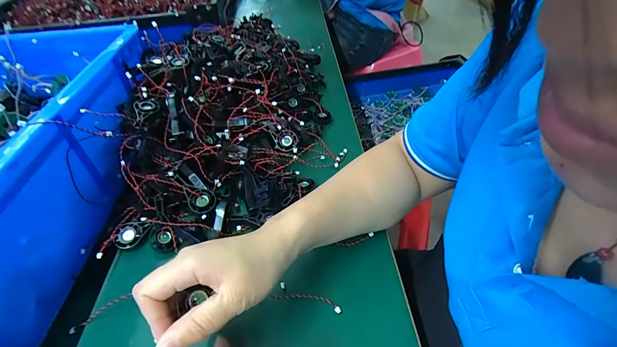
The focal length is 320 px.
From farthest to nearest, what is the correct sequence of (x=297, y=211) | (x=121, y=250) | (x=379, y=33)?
1. (x=379, y=33)
2. (x=121, y=250)
3. (x=297, y=211)

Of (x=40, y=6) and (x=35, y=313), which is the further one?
(x=40, y=6)

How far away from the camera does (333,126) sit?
51.6 cm

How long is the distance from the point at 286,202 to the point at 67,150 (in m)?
0.24

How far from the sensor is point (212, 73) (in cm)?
44.4

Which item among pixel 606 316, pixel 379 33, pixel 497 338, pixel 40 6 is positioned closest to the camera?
pixel 606 316

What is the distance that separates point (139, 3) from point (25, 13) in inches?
11.68

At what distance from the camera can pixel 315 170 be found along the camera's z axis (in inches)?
16.66

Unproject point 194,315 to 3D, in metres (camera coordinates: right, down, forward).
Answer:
(-0.076, 0.094, 0.211)

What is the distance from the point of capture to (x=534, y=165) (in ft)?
0.62

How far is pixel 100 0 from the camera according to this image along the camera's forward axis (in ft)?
2.37

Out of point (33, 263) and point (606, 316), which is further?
point (33, 263)

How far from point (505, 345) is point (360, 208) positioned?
0.15 m

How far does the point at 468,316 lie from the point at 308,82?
1.450 ft

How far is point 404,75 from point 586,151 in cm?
101.2

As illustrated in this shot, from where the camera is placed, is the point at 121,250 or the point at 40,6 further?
the point at 40,6

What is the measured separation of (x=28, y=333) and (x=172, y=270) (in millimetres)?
183

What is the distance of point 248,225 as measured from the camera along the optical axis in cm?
36.3

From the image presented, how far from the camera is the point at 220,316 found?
0.21m

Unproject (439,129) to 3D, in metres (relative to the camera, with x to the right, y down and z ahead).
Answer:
(0.122, -0.041, 0.304)

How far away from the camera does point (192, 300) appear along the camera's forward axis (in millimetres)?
227

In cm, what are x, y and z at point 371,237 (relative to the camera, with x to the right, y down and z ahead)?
(6.8, 6.9, 35.0)

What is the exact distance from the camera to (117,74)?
0.43 metres
